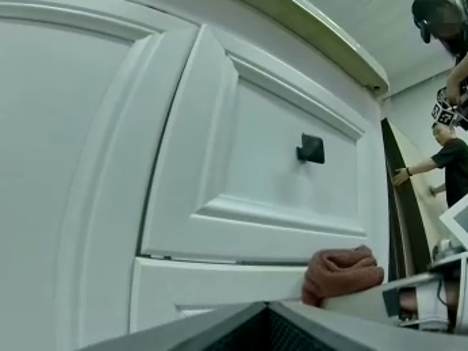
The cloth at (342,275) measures 0.041 metres across.
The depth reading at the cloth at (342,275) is 0.159 metres.
